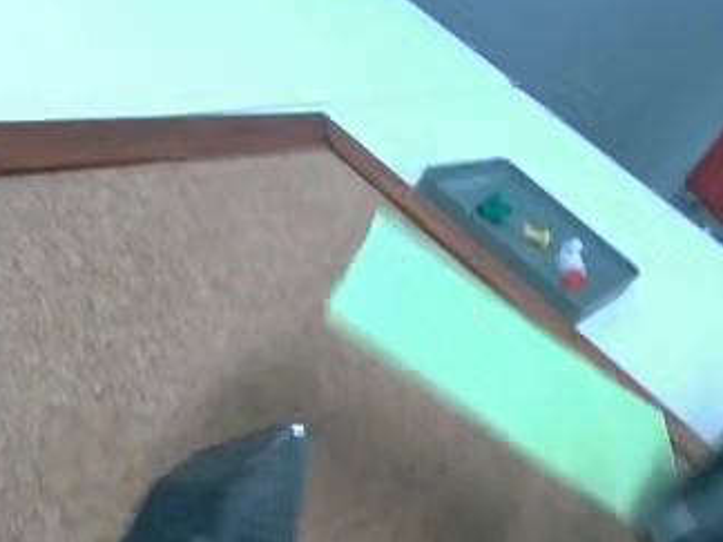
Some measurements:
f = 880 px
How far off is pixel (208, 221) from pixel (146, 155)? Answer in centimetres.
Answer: about 3 centimetres
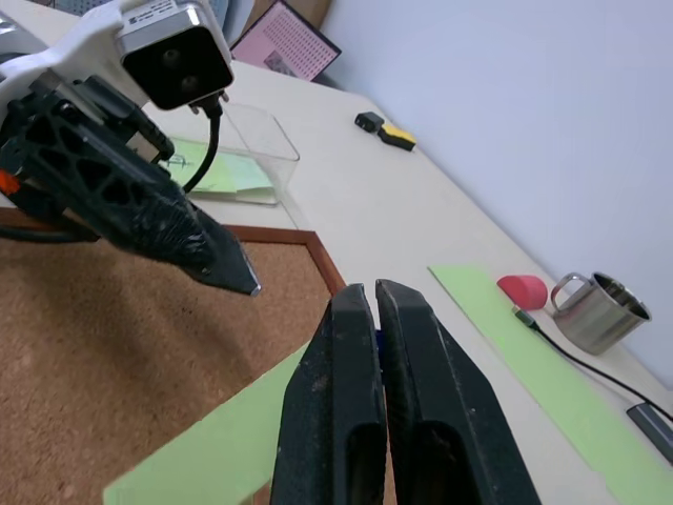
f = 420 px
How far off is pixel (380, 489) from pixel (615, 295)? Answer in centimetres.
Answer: about 58 centimetres
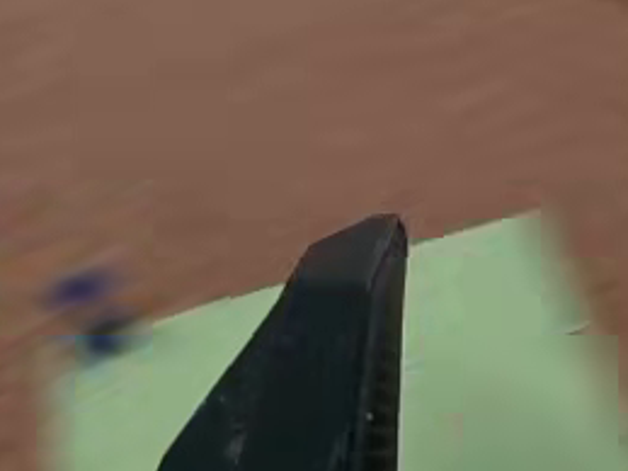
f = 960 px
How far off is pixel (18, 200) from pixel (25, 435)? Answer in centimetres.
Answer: about 5 centimetres
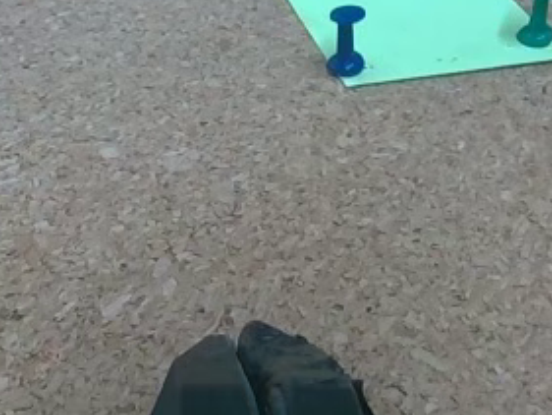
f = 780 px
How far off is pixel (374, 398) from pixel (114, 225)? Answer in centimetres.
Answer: about 5 centimetres
